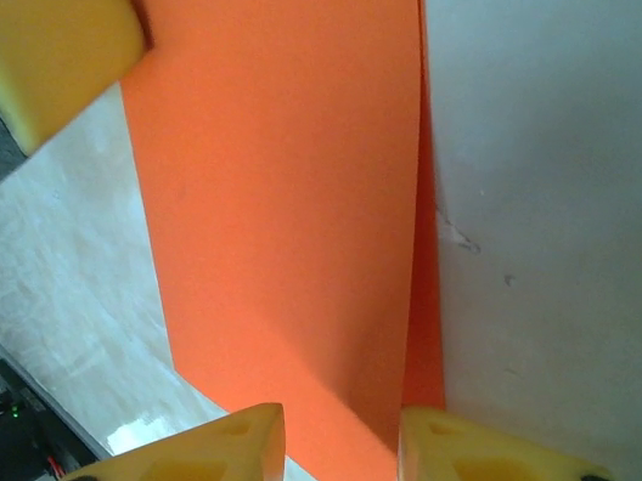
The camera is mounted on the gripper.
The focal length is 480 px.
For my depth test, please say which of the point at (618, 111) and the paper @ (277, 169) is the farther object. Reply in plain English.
The paper @ (277, 169), by depth.
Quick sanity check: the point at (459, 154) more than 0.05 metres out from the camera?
yes
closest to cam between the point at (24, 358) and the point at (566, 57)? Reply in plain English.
The point at (566, 57) is in front.
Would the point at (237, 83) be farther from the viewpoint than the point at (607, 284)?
yes
